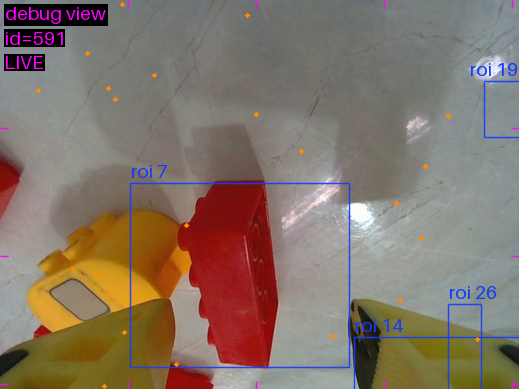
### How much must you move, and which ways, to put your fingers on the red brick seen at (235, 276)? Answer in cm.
left by 0.8 centimetres, up by 0.8 centimetres and forward by 0.9 centimetres

